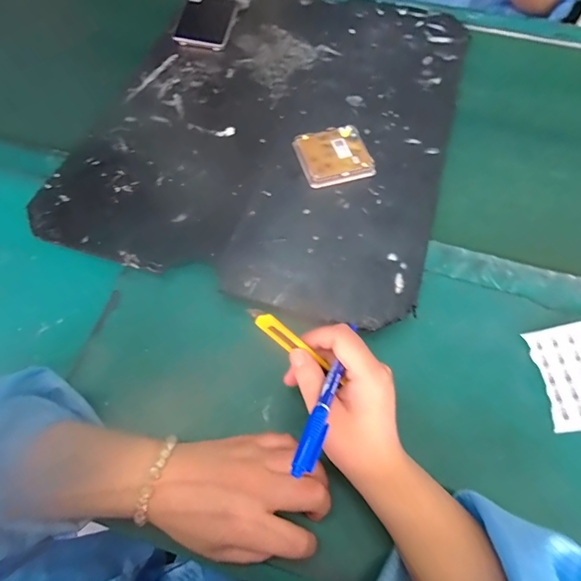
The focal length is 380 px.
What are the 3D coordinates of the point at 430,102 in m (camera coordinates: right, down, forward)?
(0.184, -0.246, 0.504)

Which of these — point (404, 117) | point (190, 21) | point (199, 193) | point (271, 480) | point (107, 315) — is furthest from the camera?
point (190, 21)

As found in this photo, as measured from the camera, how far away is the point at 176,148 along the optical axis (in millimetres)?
464

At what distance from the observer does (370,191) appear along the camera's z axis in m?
0.43

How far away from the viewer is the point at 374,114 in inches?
19.40

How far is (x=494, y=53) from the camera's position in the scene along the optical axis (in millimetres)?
557

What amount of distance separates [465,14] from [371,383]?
619 millimetres

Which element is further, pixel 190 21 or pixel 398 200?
pixel 190 21

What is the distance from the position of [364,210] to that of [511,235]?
169 mm

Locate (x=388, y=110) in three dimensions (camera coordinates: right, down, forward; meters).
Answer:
(0.127, -0.233, 0.496)

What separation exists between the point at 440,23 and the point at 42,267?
2.098ft

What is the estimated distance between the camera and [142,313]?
372mm

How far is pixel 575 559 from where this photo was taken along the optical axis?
234 millimetres

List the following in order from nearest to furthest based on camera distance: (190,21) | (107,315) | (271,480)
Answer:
(271,480) → (107,315) → (190,21)

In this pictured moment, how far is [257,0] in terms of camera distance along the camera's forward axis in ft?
1.96

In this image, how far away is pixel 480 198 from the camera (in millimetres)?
443

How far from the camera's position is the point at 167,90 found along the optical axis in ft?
1.69

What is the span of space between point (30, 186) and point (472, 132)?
1.781ft

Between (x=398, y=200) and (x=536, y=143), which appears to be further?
(x=536, y=143)

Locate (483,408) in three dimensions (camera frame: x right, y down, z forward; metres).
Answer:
(0.169, 0.103, 0.327)

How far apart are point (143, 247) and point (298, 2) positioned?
1.569ft

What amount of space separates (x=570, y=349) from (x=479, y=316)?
0.08m

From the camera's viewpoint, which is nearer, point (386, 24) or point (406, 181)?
point (406, 181)
